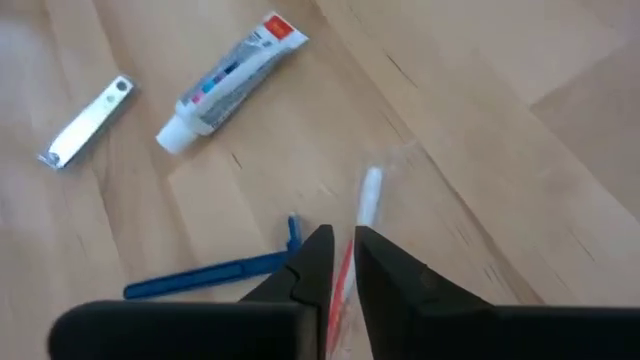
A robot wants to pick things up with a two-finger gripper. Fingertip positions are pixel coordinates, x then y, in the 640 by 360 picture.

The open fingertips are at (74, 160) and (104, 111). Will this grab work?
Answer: No

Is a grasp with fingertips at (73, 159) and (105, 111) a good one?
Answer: No

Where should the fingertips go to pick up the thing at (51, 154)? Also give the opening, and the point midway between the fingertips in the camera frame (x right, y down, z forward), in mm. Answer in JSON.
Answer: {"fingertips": [[78, 110], [110, 152]], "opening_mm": 53, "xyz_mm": [-157, -37, 226]}

